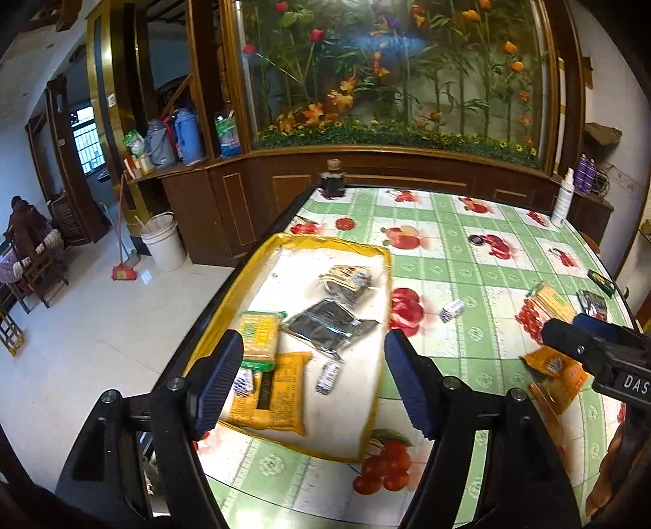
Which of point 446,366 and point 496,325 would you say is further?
point 496,325

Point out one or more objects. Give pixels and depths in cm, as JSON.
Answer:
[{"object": "dark foil pouch", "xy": [329, 326], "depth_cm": 28.0}, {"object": "yellow cracker pack", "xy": [260, 333], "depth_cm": 26.5}, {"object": "white tiled floor", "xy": [102, 326], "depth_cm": 132.7}, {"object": "orange packet", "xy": [277, 399], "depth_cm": 21.9}, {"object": "yellow-rimmed tray", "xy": [326, 245], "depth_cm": 39.7}]

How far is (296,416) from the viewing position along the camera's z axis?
20.5cm

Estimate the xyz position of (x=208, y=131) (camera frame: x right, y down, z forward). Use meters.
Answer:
(-0.636, -0.824, 1.270)

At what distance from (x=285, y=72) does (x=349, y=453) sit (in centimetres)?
151.1

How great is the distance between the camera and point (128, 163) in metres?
1.379

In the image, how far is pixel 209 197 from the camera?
54.41 inches

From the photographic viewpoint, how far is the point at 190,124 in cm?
123.2

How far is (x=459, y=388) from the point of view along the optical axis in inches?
2.62

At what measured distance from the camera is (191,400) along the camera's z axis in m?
0.066

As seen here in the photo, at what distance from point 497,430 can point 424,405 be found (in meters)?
0.030

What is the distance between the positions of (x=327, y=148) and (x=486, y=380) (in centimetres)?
123.8

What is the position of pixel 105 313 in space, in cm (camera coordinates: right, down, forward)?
(-160.8, 36.4, 142.5)

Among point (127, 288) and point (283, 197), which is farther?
point (127, 288)

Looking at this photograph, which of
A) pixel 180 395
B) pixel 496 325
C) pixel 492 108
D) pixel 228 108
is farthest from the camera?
pixel 228 108

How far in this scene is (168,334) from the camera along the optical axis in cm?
127.2

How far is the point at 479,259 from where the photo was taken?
1.254 ft

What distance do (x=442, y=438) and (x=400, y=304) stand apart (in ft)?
0.951
